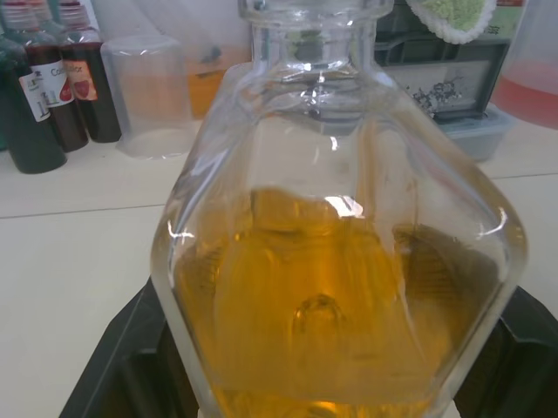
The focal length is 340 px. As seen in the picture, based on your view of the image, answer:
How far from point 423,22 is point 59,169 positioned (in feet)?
1.026

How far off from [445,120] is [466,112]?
0.86 inches

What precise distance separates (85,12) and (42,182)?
15.1cm

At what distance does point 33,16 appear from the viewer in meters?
0.287

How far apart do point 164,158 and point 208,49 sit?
0.395ft

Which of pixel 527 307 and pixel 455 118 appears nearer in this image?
pixel 527 307

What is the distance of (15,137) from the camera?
269mm

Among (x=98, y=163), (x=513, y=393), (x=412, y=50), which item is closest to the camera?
(x=513, y=393)

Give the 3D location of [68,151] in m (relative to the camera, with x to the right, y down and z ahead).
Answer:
(-0.199, -0.053, 0.324)

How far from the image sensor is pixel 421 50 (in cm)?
24.6

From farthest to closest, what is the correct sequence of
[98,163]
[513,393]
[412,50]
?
[98,163], [412,50], [513,393]

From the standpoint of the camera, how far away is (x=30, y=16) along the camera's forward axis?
0.935ft

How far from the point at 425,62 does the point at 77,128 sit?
0.307m

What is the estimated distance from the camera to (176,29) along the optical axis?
320 mm

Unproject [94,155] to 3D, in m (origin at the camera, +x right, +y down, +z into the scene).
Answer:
(-0.175, -0.050, 0.325)

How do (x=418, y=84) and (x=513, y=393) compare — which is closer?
(x=513, y=393)

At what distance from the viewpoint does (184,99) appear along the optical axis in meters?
0.311

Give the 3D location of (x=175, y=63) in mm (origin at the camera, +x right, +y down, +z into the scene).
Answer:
(-87, -122, 289)

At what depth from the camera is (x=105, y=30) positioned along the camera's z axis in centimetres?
32.2

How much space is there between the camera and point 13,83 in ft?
0.850

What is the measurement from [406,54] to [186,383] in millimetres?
257

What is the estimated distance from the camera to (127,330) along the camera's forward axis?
2.38 inches

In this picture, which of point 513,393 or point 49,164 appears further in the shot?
point 49,164
